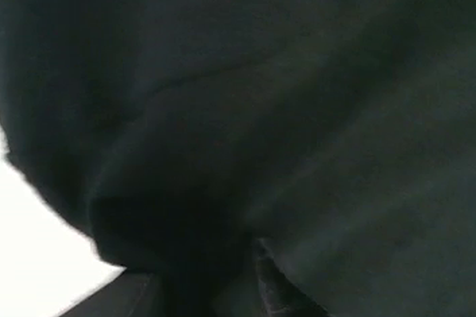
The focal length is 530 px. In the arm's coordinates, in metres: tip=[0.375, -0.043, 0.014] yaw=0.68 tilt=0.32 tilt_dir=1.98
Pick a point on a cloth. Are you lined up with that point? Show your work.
Cloth: pixel (363, 53)
Where the gripper would land: (210, 244)
Error right in the picture ≈ 0.038 m
Error up in the picture ≈ 0.054 m
Picture right, in the arm's axes = (cos(yaw), sin(yaw)) = (cos(0.68), sin(0.68)) = (0.778, 0.629)
Picture up, in the arm's axes = (-sin(yaw), cos(yaw)) = (-0.629, 0.778)
Move = error right × picture right + error up × picture up = 0.038 × (0.778, 0.629) + 0.054 × (-0.629, 0.778) = (-0.004, 0.066) m
Target = tip + move = (0.375, -0.043) + (-0.004, 0.066) = (0.371, 0.023) m
Distance to move = √((-0.004)² + 0.066²) = 0.066 m
Lined up (within 0.02 m)? 0.066 ≥ 0.02, so no
